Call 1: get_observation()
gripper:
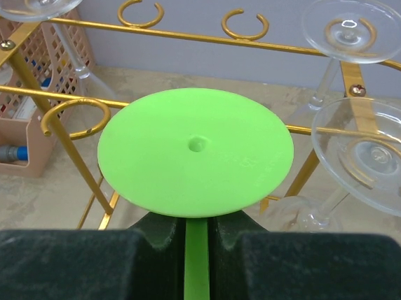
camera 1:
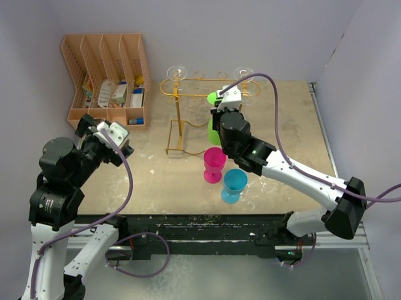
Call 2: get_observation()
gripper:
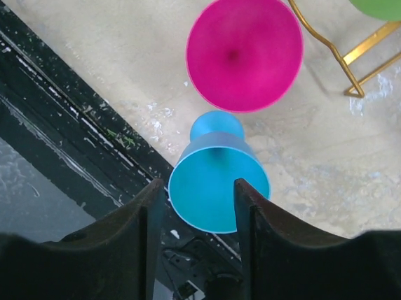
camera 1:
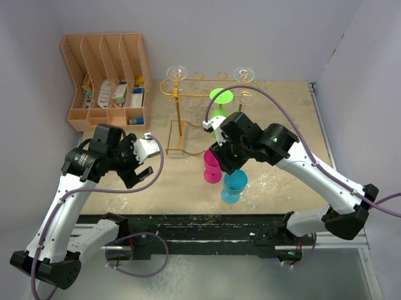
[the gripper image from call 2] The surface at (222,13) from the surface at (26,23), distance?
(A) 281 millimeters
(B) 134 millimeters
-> A
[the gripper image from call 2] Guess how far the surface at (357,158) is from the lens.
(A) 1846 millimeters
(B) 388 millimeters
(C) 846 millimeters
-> B
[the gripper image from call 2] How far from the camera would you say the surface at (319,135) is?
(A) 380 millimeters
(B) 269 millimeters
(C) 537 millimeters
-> A
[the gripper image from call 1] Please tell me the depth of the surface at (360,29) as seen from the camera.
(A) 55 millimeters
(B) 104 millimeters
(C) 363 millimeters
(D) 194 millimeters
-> D
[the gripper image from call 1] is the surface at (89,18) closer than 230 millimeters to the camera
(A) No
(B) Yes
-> A
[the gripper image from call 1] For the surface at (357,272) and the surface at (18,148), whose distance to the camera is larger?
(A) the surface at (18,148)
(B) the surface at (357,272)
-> A
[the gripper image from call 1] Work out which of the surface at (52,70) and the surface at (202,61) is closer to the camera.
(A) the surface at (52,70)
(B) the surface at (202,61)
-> A
